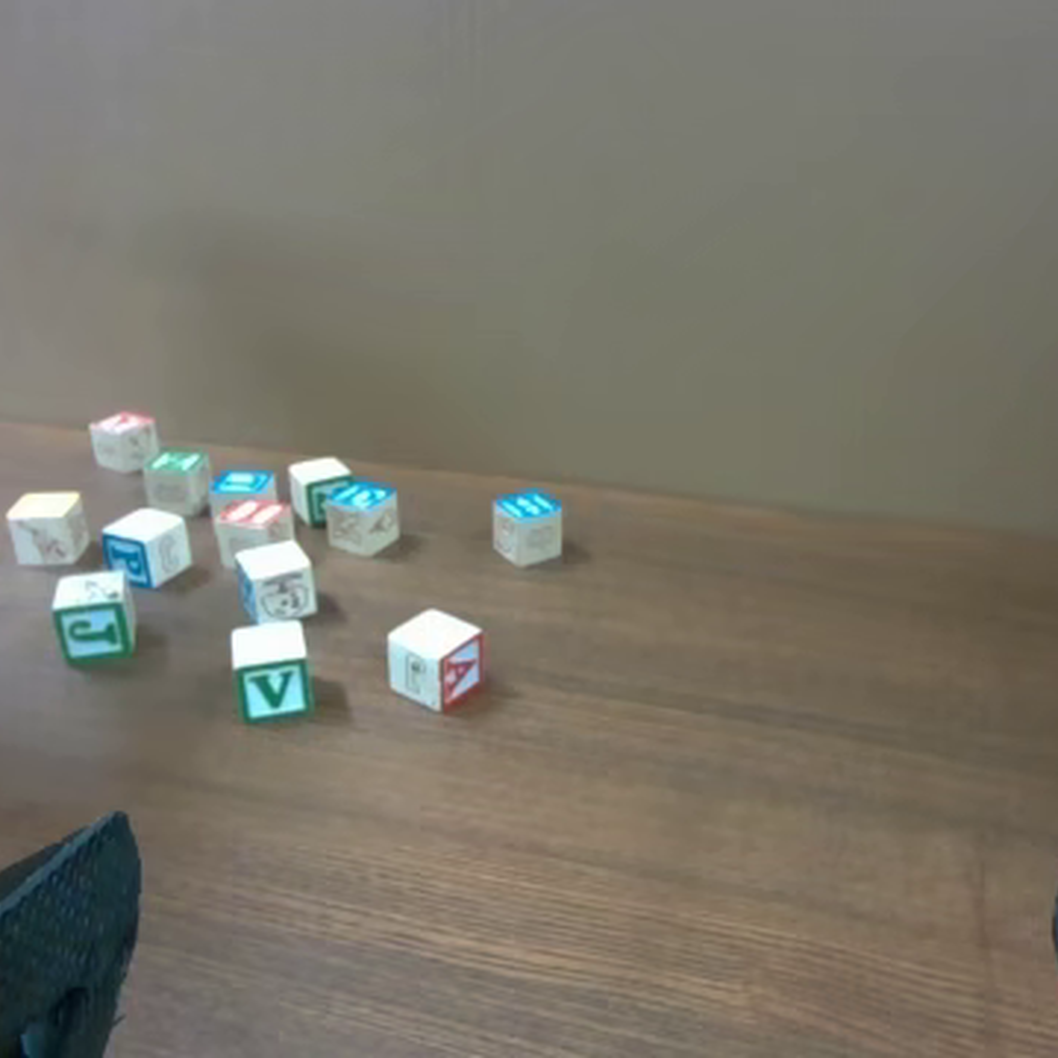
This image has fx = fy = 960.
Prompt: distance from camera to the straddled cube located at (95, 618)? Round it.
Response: 43 centimeters

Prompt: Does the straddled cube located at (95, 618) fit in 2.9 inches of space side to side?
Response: yes

